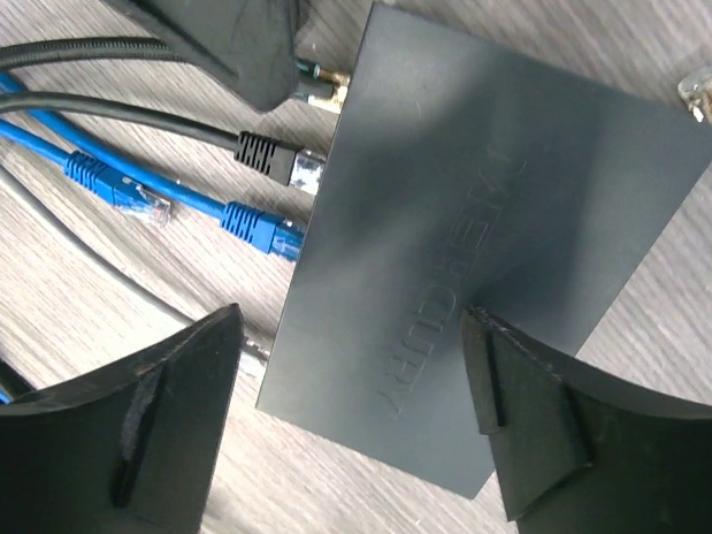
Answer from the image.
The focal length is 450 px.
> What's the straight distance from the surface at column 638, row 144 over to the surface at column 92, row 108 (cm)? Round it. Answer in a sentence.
Measured in 3D, the distance from the surface at column 638, row 144 to the surface at column 92, row 108 is 18 cm.
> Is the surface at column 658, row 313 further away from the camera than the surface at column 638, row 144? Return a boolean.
True
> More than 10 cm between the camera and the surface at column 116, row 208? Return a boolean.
True
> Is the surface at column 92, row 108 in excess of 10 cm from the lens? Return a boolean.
True
